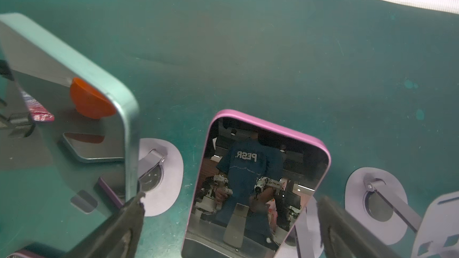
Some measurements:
Suppose a caption reads 'the pink-edged phone at pixel (x=257, y=185) appears on the right side of the silver-edged phone at pixel (x=77, y=105)'. Is the caption in error?
no
Were the silver-edged phone at pixel (x=77, y=105) dragged directly away from the gripper, would it drift left or right in this view?
left
